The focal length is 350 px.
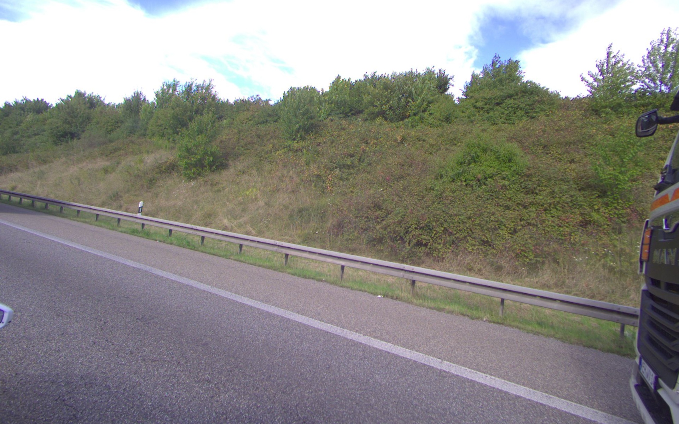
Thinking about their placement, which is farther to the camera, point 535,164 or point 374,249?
point 535,164

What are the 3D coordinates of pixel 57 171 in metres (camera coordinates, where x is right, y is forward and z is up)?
(-28.50, 35.02, 4.79)

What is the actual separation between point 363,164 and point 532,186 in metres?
9.08

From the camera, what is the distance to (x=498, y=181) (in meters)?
12.9

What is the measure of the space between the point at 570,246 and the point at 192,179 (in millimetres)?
22832

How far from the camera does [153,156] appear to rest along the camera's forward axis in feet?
104

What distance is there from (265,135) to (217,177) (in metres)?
6.63

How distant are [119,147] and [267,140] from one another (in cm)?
1951

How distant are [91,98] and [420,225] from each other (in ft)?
210

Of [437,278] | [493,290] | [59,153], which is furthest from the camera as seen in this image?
[59,153]

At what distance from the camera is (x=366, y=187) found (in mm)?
17508

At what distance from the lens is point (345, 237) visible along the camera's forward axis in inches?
533

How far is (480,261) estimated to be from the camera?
1097 centimetres

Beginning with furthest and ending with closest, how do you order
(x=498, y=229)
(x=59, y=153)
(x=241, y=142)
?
(x=59, y=153) > (x=241, y=142) > (x=498, y=229)

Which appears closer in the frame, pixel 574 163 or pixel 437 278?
pixel 437 278

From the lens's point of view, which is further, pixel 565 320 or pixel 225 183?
pixel 225 183

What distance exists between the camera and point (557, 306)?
6582 millimetres

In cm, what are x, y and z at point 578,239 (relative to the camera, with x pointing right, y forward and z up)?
(731, 1075, -54)

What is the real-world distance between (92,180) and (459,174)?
99.1 feet

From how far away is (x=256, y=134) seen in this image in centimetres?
2876

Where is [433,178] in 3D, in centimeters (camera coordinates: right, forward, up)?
(393, 1488, 174)

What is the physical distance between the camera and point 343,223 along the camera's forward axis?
14748 mm

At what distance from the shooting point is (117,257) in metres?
8.30
